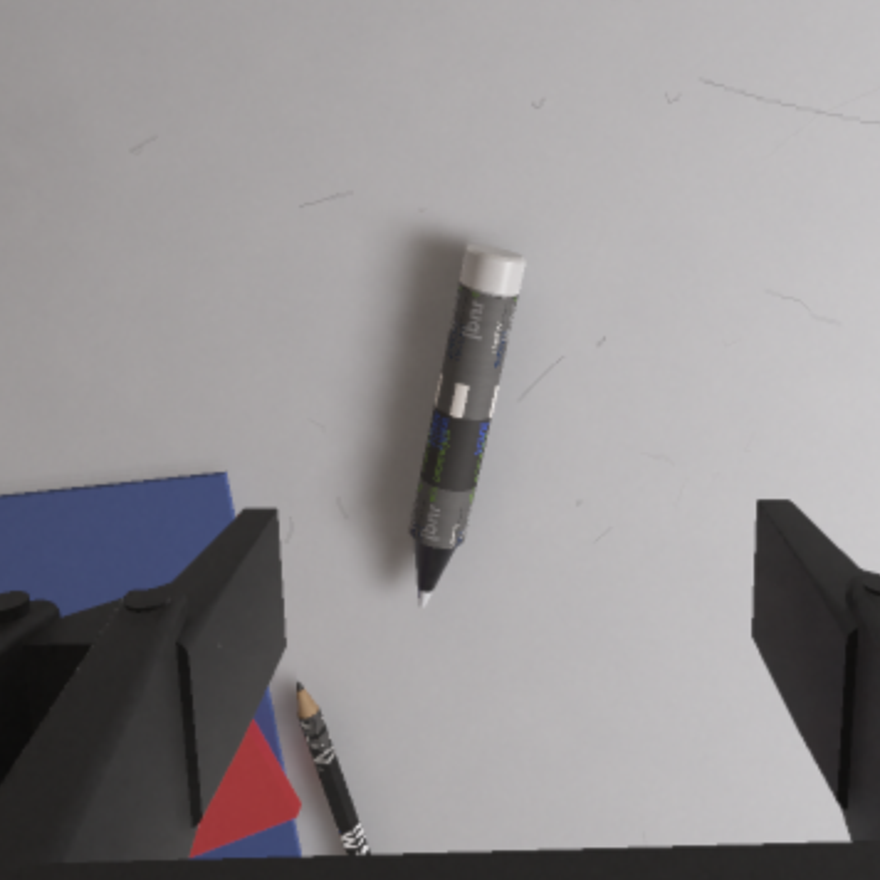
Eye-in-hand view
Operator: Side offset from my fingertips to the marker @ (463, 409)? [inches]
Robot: Left 0.6 in.
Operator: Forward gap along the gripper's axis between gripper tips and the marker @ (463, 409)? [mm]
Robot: 132 mm.
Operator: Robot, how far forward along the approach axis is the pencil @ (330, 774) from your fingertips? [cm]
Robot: 14.9 cm.
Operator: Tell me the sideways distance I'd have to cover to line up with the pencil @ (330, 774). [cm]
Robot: Left 6.3 cm.
